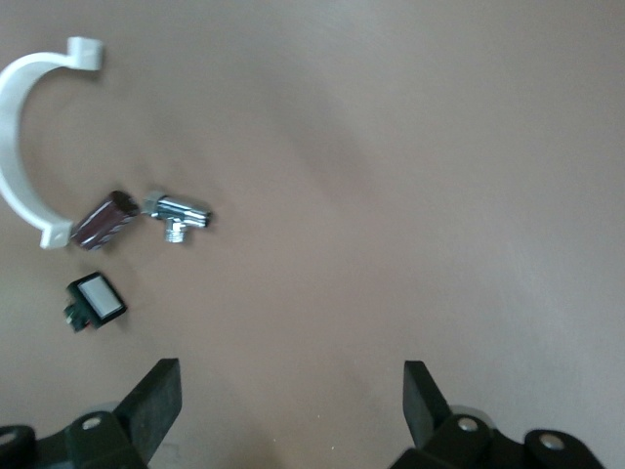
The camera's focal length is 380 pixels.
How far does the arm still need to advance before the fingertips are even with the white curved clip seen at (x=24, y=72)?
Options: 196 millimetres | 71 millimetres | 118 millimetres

196 millimetres

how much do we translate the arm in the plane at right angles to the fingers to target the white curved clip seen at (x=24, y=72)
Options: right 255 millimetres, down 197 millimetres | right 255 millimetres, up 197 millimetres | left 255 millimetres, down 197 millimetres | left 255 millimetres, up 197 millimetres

left 255 millimetres, up 197 millimetres

